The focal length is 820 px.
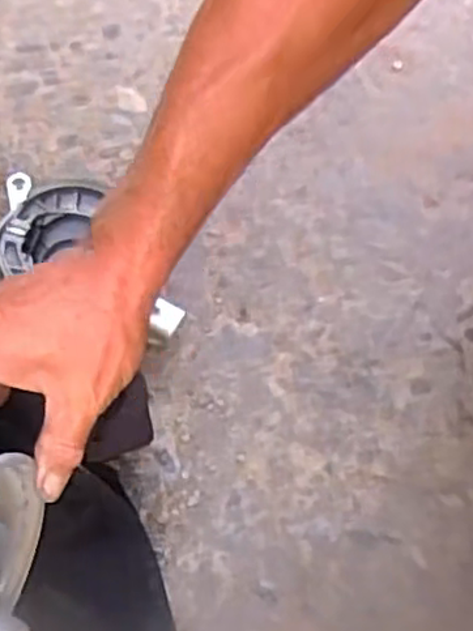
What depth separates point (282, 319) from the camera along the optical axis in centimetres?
66.8

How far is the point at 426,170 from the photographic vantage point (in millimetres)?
756

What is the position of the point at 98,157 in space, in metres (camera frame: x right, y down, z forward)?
(-0.122, -0.136, 0.731)

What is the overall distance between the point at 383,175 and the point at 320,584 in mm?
363

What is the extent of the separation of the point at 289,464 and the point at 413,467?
0.092 meters

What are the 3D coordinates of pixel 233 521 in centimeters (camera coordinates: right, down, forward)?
(-0.2, 14.8, 58.0)

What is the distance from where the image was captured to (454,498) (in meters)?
0.615

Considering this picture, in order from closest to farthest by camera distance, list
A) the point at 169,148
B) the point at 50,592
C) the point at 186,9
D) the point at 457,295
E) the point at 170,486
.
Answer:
the point at 169,148, the point at 50,592, the point at 170,486, the point at 457,295, the point at 186,9

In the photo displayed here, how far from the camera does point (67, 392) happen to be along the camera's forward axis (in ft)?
1.331

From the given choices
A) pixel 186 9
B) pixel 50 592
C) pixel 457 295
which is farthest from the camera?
pixel 186 9

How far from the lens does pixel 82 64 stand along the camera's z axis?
77.5 cm

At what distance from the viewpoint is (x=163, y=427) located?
24.15 inches

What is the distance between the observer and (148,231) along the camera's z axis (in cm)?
39.7

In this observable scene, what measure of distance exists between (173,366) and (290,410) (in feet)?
0.317

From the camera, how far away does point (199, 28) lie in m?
0.387

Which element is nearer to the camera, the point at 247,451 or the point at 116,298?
the point at 116,298

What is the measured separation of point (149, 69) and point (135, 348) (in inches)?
16.70

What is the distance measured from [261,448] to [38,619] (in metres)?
0.205

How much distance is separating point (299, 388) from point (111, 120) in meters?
0.299

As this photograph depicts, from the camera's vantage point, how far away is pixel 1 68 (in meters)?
0.761

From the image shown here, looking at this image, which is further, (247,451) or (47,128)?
(47,128)

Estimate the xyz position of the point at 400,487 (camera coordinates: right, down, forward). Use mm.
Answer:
(119, 128, 611)
